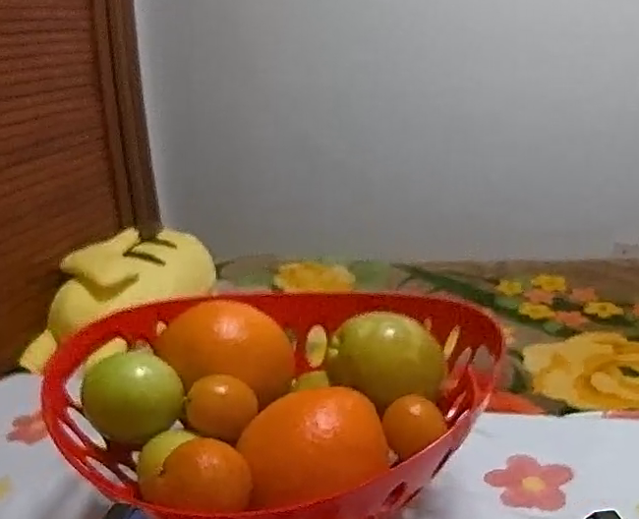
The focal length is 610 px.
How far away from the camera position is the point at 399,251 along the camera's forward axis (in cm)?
225.1

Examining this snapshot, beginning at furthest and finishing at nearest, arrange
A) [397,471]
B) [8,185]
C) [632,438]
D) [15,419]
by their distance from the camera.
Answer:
[8,185]
[15,419]
[632,438]
[397,471]

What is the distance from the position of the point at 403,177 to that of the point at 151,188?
3.081 feet

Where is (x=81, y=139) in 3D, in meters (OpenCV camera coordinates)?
(-0.505, -0.266, 1.206)

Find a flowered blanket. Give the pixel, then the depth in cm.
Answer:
(613, 373), 94.0 cm

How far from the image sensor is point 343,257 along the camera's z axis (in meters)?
2.321

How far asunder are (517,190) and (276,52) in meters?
0.990

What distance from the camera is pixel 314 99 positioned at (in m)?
2.151

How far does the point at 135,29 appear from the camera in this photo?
2.156 m

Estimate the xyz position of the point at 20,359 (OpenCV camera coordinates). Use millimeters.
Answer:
(-549, 164, 1001)

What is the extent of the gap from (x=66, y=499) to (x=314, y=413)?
19.6 centimetres

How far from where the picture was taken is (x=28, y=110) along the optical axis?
1.041m

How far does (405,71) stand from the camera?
2.025 meters

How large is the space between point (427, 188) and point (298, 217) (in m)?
0.506

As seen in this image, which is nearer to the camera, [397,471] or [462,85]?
[397,471]

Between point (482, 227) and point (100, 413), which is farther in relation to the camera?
point (482, 227)

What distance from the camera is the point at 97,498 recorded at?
34.7 cm

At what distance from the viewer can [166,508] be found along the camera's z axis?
208mm
